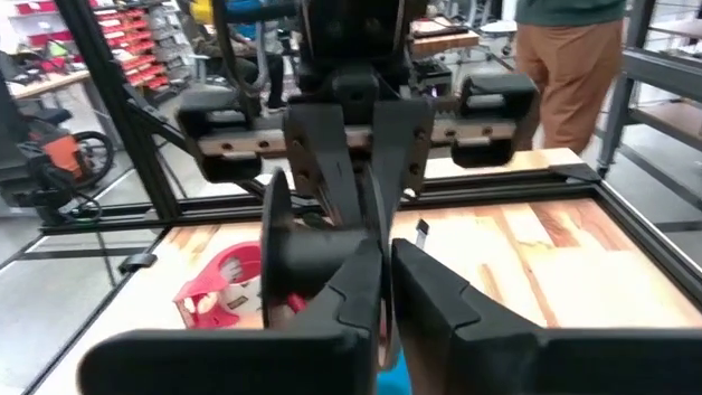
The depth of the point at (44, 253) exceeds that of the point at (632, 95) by 0.46 metres.
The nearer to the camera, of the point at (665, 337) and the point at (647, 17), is the point at (665, 337).
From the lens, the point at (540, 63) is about 1.23 metres away.
